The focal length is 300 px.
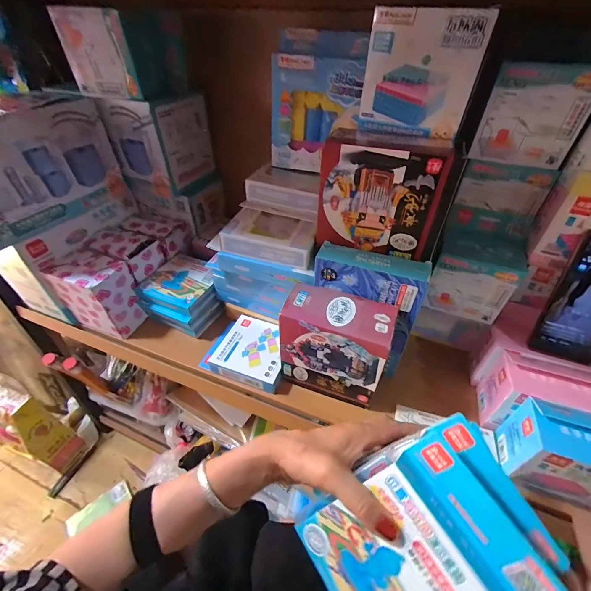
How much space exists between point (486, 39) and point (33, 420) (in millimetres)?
1088

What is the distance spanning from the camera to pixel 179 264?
62.6 cm

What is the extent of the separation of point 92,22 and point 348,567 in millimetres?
697

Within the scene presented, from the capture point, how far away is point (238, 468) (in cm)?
27.7

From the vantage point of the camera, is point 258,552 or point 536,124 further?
point 258,552

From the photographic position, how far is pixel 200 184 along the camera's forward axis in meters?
0.658

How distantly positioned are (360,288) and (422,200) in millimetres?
128

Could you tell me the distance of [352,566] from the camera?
0.244 m

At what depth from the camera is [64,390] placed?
0.911 metres

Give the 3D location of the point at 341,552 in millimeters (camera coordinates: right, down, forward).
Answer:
(38, 212, 249)

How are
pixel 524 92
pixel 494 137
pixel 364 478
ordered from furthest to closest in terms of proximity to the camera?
pixel 494 137 → pixel 524 92 → pixel 364 478

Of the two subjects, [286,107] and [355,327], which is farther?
[286,107]

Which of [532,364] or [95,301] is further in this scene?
[95,301]

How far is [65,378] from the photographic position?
893 millimetres

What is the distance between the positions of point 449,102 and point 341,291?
25.2cm

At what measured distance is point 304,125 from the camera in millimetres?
486

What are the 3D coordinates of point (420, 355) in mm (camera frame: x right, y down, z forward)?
(219, 105, 526)

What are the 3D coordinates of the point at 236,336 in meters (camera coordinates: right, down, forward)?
(-0.100, 0.070, 0.513)

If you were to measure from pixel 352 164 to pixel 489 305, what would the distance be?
28.2cm

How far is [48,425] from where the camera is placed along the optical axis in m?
0.773

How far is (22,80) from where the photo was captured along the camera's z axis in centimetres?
59.3

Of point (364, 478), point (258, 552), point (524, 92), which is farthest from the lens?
point (258, 552)

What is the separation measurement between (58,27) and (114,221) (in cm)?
31.2
